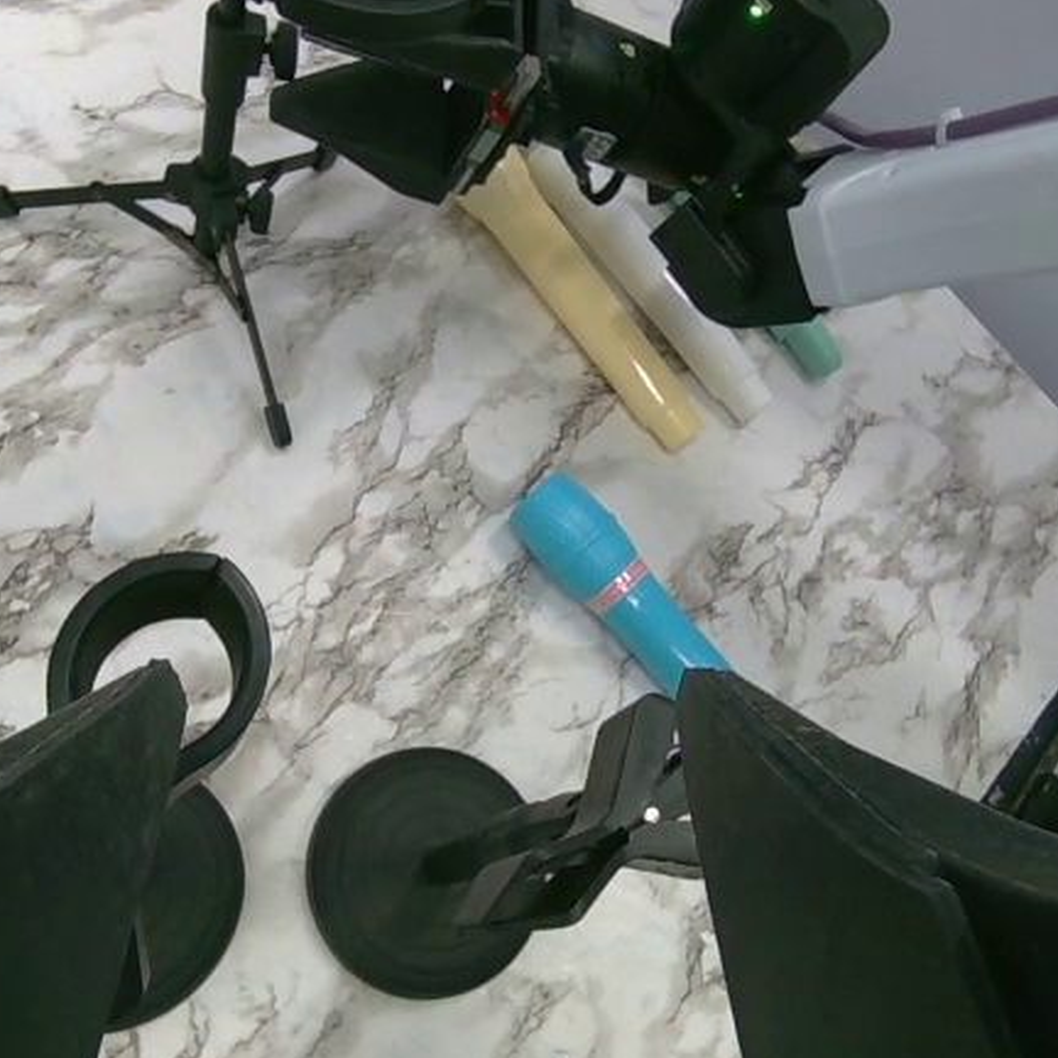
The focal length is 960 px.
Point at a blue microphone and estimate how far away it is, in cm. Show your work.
Location: (571, 532)
Opposite edges: (591, 612), (644, 569)
Span in pixels = sqrt((644 - 591)**2 + (612 - 569)**2) = 68 px
Physical span ~ 3.5 cm
Depth = focal length * physical span / span in pixels = 960 * 3.5 / 68 = 49.4 cm
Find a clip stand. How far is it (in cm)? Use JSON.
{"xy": [228, 194], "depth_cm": 45.7}
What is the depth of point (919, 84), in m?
0.677
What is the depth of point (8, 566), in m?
0.427
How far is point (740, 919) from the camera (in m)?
0.118
